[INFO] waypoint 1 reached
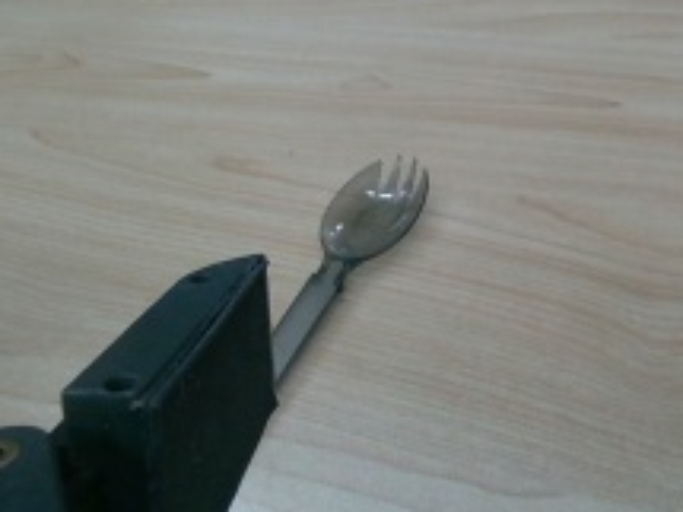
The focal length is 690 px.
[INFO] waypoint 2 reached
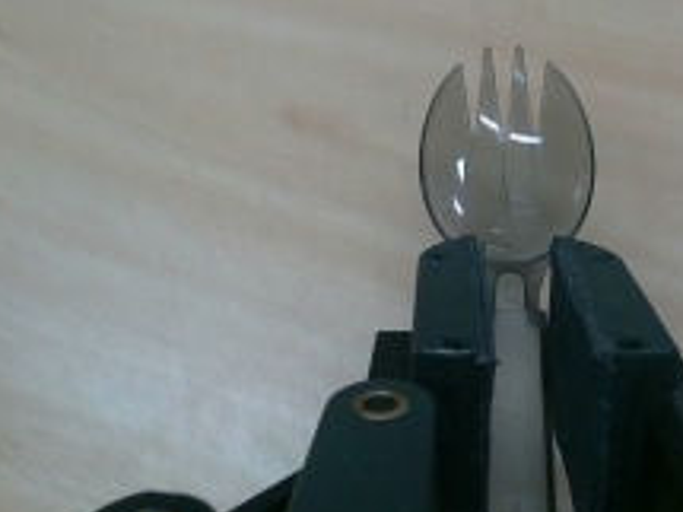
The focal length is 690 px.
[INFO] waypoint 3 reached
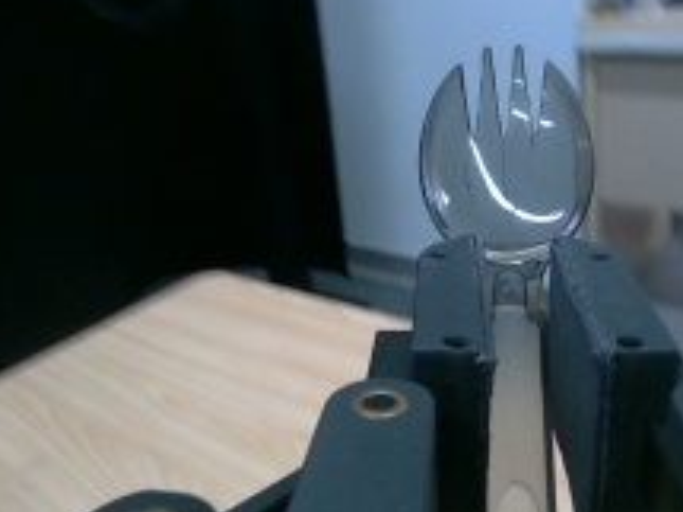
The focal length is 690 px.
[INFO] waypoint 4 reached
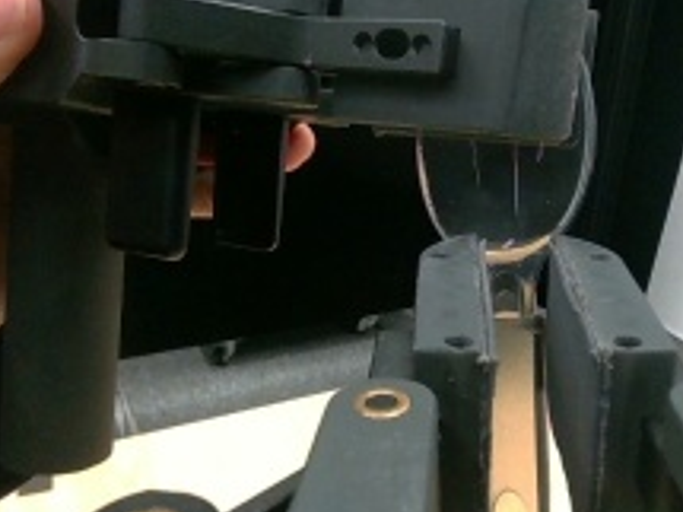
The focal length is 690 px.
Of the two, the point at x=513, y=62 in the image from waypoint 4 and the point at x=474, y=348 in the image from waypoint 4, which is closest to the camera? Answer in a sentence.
Pretty sure it's the point at x=474, y=348 in the image from waypoint 4.

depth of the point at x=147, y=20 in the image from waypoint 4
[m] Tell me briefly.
About 0.11 meters.

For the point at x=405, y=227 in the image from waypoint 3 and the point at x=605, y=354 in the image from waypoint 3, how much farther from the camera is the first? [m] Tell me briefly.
Around 1.97 meters deeper.

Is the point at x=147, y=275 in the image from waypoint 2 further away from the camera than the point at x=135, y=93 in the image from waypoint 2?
No

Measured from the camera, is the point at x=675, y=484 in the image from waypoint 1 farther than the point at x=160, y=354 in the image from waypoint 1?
Yes

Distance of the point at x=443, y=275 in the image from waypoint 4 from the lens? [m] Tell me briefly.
Estimated at 0.09 meters.

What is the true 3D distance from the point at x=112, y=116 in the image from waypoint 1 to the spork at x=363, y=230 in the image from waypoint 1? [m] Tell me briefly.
Best guess: 0.14 meters.

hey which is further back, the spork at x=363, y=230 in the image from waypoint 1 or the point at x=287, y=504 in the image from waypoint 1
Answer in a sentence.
It's the spork at x=363, y=230 in the image from waypoint 1.

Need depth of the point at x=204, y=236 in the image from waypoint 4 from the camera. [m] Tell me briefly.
Maybe 1.55 meters.

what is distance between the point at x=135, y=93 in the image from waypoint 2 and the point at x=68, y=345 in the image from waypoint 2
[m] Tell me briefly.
Estimated: 0.07 meters.

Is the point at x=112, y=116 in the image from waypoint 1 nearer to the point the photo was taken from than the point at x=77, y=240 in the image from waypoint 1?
No

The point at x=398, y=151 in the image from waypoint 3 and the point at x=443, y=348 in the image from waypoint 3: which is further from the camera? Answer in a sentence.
The point at x=398, y=151 in the image from waypoint 3 is the more distant one.

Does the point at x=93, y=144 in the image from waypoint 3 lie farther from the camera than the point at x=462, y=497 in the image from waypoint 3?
Yes

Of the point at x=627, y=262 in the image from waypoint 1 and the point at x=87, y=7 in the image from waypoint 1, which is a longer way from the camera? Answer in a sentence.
I think the point at x=87, y=7 in the image from waypoint 1.

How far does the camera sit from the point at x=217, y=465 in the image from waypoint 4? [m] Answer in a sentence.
I'd say 0.54 meters.

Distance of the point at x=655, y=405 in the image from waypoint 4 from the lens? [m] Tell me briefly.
Depth: 0.07 meters.

